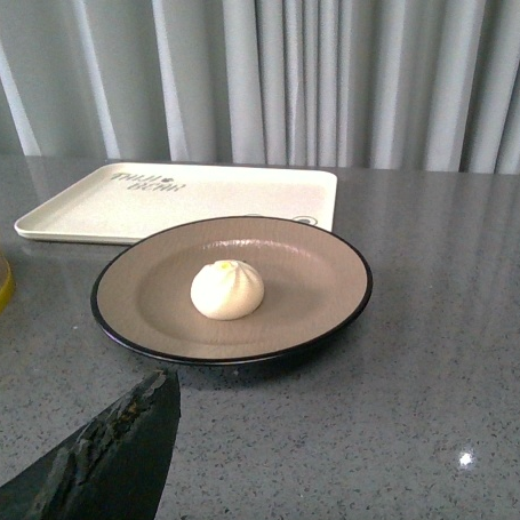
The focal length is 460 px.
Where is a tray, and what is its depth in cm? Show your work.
Pixel: (124, 202)
Endpoints: (44, 203), (334, 203)
Size in pixels = 334 - 44 = 290 px
Physical size ≈ 37.9 cm
Distance = focal length × physical size / size in pixels = 460 × 37.9 / 290 = 60.1 cm
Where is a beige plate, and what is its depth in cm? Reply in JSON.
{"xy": [316, 277], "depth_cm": 40.3}
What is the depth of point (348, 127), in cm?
75.1
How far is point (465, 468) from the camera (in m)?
0.270
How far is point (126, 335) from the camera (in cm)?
30.0
